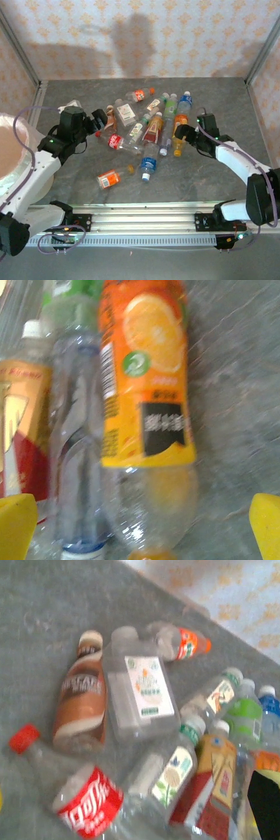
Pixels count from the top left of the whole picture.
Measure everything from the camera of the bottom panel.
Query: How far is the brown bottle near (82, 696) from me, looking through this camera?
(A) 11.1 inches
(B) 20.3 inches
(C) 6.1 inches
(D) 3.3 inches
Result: (A) 11.1 inches
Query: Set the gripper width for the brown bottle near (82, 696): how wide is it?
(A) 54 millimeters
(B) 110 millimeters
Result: (A) 54 millimeters
